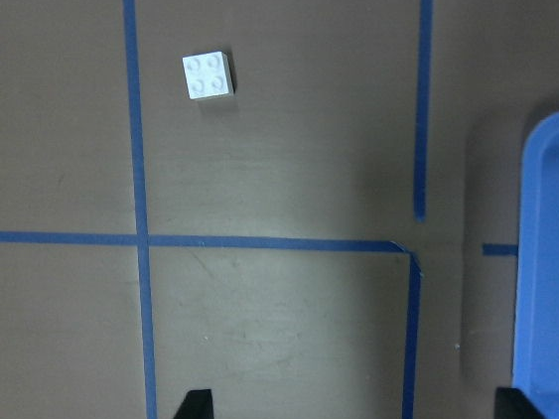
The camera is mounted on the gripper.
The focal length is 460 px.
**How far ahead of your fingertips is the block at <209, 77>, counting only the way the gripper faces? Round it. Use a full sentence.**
The approach-axis offset between the TCP and the block at <209, 77> is 17 cm.

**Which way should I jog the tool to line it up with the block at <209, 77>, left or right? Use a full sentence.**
Relative to the gripper, the block at <209, 77> is on the left.

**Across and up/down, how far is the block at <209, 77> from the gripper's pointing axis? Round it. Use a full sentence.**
To line the gripper up with the block at <209, 77> in its own frame, it should move 9 cm to the left and 14 cm up.

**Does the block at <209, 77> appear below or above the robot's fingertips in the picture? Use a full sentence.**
In the picture, the block at <209, 77> is above the robot's fingertips.

